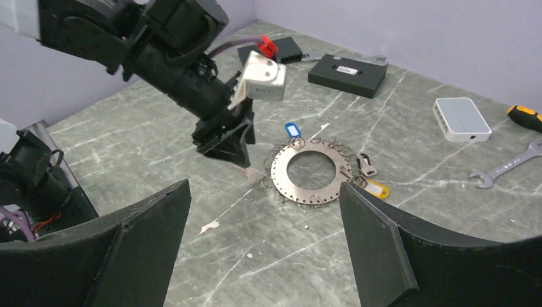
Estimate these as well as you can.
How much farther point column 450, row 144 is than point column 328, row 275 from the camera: one hundred thirty-two millimetres.
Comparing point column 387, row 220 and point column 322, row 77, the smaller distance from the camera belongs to point column 387, row 220.
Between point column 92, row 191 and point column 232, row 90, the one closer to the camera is point column 232, row 90.
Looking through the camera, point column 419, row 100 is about five hundred ninety-six millimetres away.
